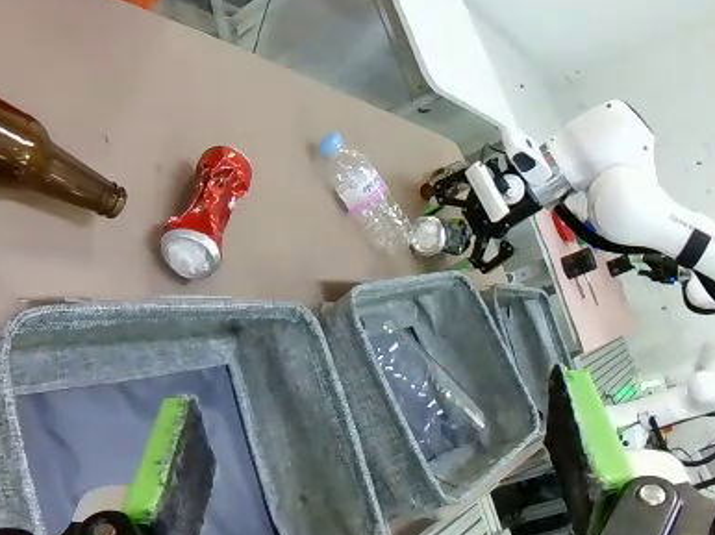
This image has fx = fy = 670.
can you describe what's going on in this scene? a table holds some empty drink containers, with grey fabric bins lined up along its edge. a white robot arm with a black gripper is reaching in from the right, and green-edged gripper fingers show at the bottom of the view. it looks like a setup for sorting recyclables.
Would the point at (282, 398) be farther from the viewpoint than the point at (275, 24)? Yes or no? no
The point at (688, 36) and the point at (404, 395): which of them is farther from the lens? Answer in a sentence. Comparing the point at (404, 395) and the point at (688, 36), the more distant object is the point at (688, 36).
how about the red can at (200, 213), is it farther than 800mm from the camera
Yes or no? no
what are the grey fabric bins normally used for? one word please storage
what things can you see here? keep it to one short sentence there's a brown glass bottle, a crushed red can, a clear plastic bottle with a blue cap, grey fabric bins and a white robot arm.
